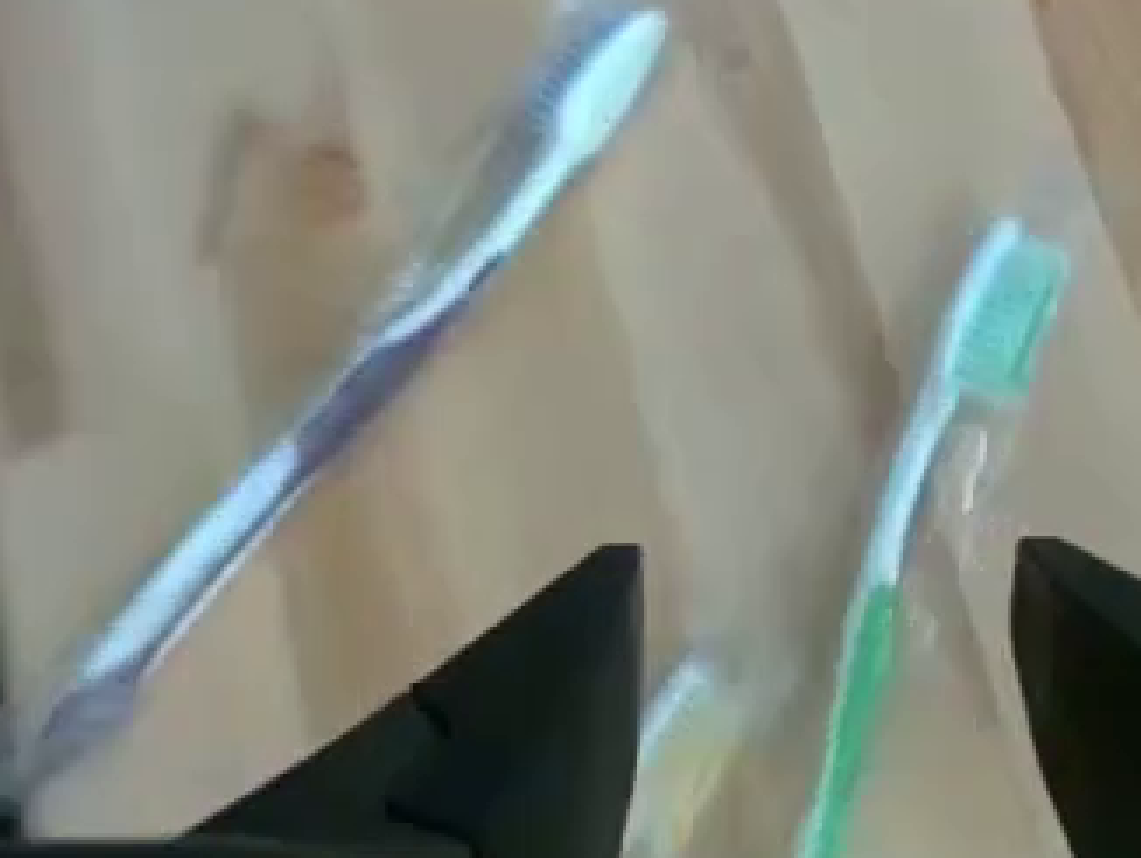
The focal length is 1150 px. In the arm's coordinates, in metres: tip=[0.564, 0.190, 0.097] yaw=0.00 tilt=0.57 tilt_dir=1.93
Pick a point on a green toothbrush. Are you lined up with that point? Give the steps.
Green toothbrush: at (883, 572)
Going straight down, the gripper lands at: (922, 601)
Offset right in the picture ≈ -0.006 m
Offset up in the picture ≈ 0.005 m
Picture right, in the arm's axes = (cos(yaw), sin(yaw)) = (cos(0.00), sin(0.00)) = (1.000, 0.000)
Picture up, in the arm's axes = (-sin(yaw), cos(yaw)) = (0.000, 1.000)
Move = offset right * picture right + offset up * picture up = -0.006 * (1.000, 0.000) + 0.005 * (0.000, 1.000) = (-0.006, 0.005) m
Target = tip + move = (0.564, 0.190) + (-0.006, 0.005) = (0.558, 0.195) m
Distance to move = sqrt((-0.006)^2 + 0.005^2) = 0.008 m
Lined up (within 0.02 m)? 0.008 < 0.02, so yes
